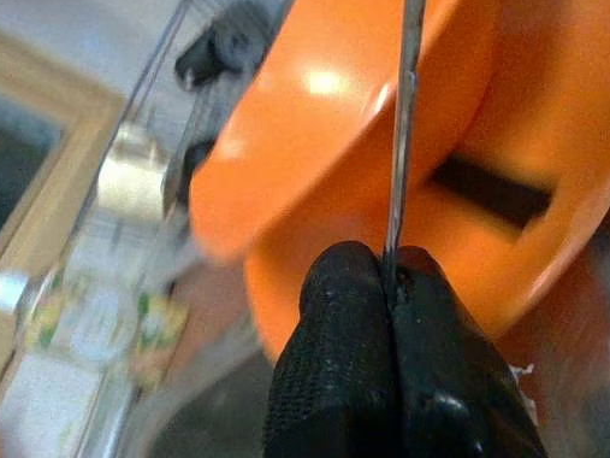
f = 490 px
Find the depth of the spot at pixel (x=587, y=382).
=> approximately 0.111 m
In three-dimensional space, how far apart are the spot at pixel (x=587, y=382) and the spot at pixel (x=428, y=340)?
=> approximately 0.072 m
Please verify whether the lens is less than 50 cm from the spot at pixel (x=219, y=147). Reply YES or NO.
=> YES
